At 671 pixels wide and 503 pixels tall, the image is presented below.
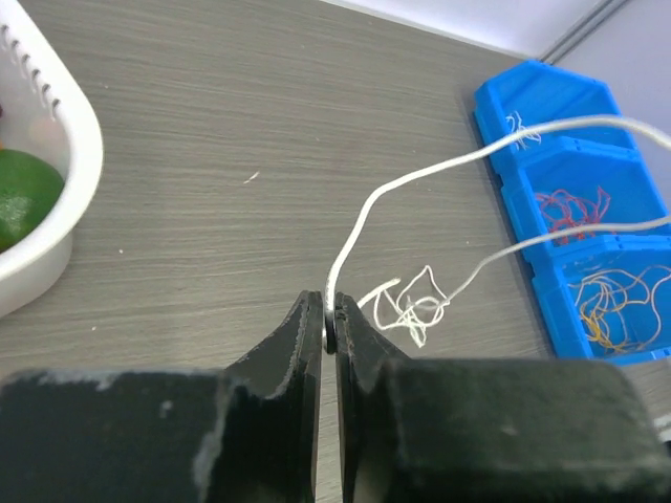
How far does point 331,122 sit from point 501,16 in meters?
0.487

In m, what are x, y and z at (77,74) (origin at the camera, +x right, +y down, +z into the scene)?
(-0.268, -0.185, 0.420)

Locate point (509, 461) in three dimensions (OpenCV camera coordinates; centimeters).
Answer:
(1.3, 1.5, 3.0)

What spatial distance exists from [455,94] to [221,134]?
1.393 ft

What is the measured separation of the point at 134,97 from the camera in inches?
17.26

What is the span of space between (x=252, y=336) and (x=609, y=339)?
0.545 metres

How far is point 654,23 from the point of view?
0.736 m

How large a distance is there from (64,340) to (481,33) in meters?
0.865

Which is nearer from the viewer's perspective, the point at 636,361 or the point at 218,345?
the point at 218,345

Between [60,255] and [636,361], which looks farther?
[636,361]

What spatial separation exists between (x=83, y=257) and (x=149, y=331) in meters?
0.088

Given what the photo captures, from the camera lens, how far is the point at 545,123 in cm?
77.4

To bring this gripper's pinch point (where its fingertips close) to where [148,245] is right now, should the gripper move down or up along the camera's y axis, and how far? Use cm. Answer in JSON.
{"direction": "up", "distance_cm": 2.6}

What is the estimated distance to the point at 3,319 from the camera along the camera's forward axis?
0.319 m

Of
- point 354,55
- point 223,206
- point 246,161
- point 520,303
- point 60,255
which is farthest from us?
point 354,55

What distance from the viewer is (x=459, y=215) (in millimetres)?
588

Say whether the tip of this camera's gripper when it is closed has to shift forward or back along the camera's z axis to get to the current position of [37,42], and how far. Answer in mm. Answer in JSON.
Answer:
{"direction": "forward", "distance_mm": 109}

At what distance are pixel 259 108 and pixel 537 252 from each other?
42.3cm

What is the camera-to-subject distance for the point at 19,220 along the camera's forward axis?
26.2cm

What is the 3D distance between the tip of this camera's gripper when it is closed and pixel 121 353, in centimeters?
27.4

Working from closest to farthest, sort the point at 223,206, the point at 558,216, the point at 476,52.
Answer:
the point at 223,206 → the point at 558,216 → the point at 476,52

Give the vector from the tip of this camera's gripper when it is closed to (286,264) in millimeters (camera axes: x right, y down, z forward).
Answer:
(-50, -7, 294)

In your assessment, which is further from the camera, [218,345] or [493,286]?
[493,286]

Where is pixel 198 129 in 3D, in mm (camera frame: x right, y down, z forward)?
(-154, -139, 458)

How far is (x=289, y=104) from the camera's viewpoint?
52.8 cm

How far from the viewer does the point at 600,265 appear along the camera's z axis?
63.4 cm

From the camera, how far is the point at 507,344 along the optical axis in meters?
0.537
